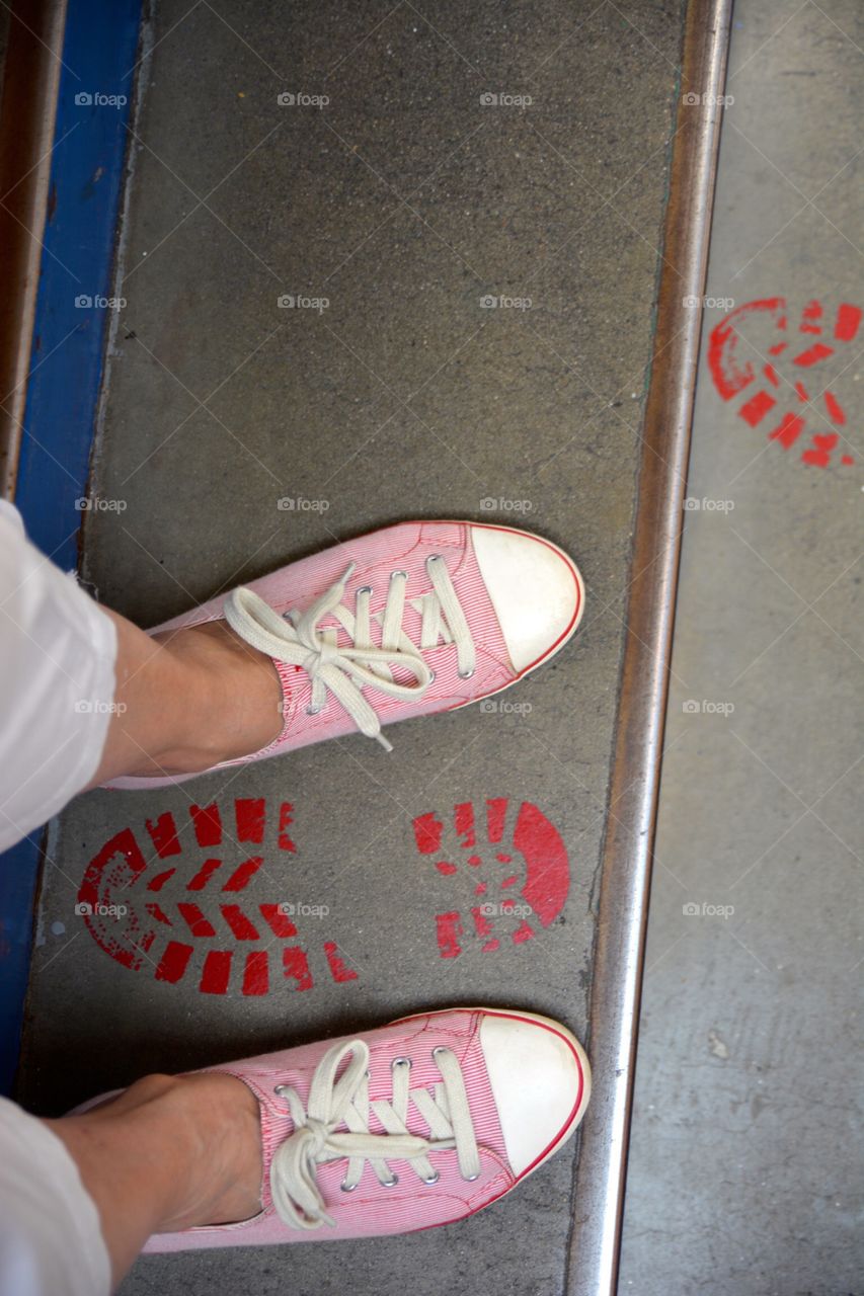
What's the distance between the white shoelace seen at (362, 655) and point (567, 784), in cm? Return JSON. -> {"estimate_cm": 13.0}
What's the distance to the white shoelace seen at (362, 655) from the camera position, in cm? Return JSON. -> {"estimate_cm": 62.8}
Depth of the striped canvas shoe upper seen at (400, 628) from the viewer, in cm? Return JSON. -> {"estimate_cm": 64.2}
Point (628, 429) — depth, in cm? Return JSON. -> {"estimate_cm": 66.8}
